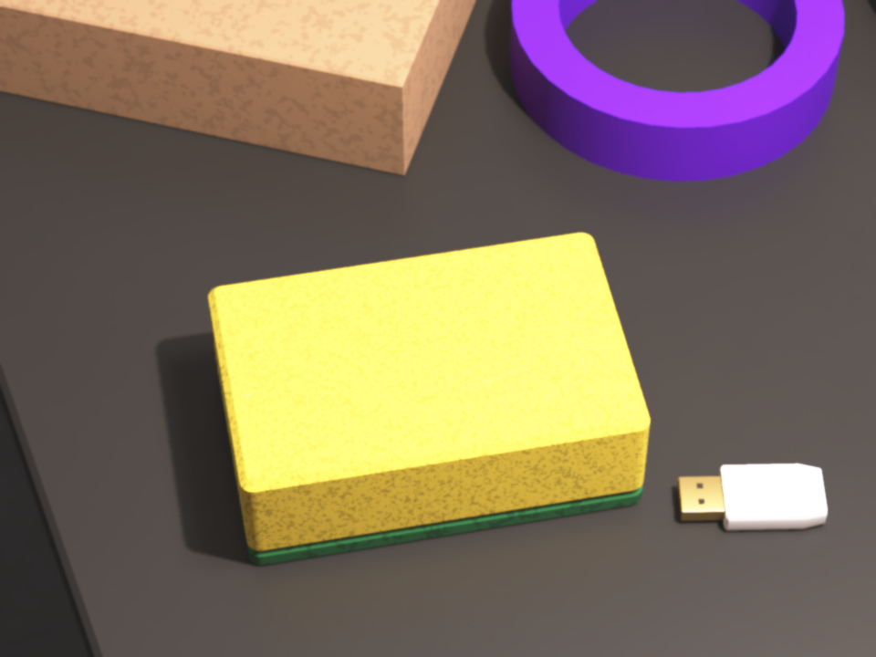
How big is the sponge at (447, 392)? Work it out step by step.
Actual size: about 11.1 cm
Endpoints: (227, 428), (631, 362)
Size in pixels = sqrt((631 - 227)^2 + (428 - 362)^2) = 409 px
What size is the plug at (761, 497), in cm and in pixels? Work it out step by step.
Actual size: about 4.0 cm
Endpoints: (679, 499), (824, 496)
Size in pixels = sqrt((824 - 679)^2 + (499 - 496)^2) = 145 px
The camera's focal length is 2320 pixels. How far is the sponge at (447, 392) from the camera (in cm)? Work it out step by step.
Distance from the camera = focal length * actual size / size in pixels = 2320 * 11.1 / 409 = 63.0 cm
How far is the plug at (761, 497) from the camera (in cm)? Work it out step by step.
Distance from the camera = focal length * actual size / size in pixels = 2320 * 4.0 / 145 = 64.0 cm
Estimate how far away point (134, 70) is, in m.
0.726
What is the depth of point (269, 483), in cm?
60.8
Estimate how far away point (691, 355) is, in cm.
68.2
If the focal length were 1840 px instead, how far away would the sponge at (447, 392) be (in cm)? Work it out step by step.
Distance from the camera = focal length * actual size / size in pixels = 1840 * 11.1 / 409 = 49.9 cm
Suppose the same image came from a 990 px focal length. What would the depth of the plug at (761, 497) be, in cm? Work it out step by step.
Distance from the camera = focal length * actual size / size in pixels = 990 * 4.0 / 145 = 27.3 cm
